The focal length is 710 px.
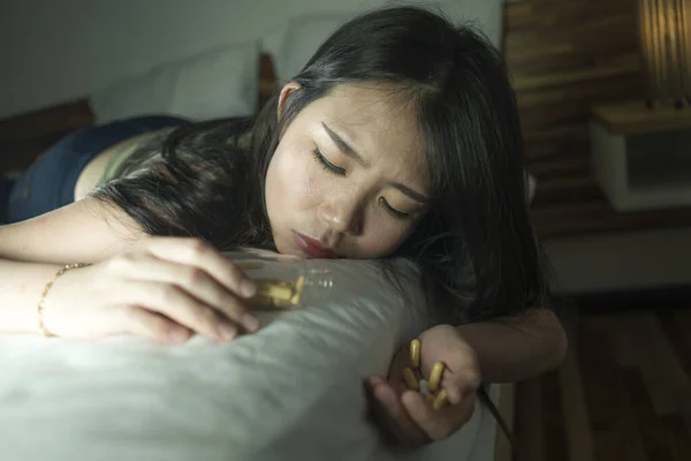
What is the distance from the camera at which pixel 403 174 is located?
81cm

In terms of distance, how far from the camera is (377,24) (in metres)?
0.93

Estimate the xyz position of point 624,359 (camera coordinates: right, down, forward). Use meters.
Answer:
(0.58, 0.27, 1.48)

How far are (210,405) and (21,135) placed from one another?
179cm

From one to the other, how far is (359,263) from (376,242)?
7 cm

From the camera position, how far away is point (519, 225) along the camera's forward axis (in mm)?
933

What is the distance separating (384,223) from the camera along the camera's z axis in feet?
2.78

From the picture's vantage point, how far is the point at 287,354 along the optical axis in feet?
1.77

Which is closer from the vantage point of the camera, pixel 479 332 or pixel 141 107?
pixel 479 332

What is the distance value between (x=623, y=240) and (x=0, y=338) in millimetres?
1579

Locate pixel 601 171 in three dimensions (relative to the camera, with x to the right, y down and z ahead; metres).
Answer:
(0.61, -0.14, 1.70)

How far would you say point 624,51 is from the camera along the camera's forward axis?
1.73 metres

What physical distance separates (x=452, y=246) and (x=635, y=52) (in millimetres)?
1038

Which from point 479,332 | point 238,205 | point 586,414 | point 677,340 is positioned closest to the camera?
point 479,332

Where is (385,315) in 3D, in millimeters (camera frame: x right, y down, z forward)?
(39, 82, 691)

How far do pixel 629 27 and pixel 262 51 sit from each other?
0.91 m

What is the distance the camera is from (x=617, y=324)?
1.68 m

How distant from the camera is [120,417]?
1.47ft

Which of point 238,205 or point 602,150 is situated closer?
point 238,205

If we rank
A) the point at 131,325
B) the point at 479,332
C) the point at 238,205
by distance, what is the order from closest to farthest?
the point at 131,325 → the point at 479,332 → the point at 238,205

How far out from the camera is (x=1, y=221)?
1447 millimetres

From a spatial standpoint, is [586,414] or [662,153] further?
[662,153]

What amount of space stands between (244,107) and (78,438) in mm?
1294
